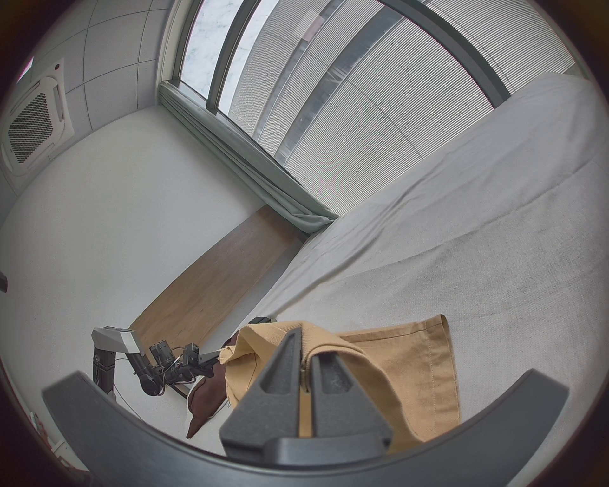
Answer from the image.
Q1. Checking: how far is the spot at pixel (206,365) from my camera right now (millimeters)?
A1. That's 351 millimeters.

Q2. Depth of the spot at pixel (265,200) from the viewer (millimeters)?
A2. I'd estimate 1277 millimeters.

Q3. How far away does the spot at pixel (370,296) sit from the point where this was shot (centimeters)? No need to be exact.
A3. It's 30 centimeters away.

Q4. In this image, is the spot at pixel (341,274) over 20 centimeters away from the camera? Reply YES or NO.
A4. YES

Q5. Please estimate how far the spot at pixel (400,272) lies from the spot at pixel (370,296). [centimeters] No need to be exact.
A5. approx 7 centimeters

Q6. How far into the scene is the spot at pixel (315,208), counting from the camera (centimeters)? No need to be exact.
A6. The depth is 121 centimeters.

